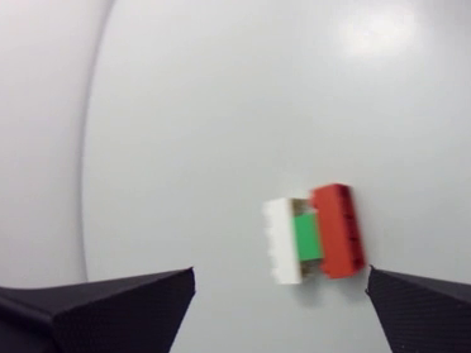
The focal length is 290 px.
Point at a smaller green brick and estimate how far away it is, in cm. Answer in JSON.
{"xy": [308, 237], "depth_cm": 19.9}
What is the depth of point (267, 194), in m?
0.255
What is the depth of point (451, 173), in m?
0.174
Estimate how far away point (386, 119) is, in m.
0.200
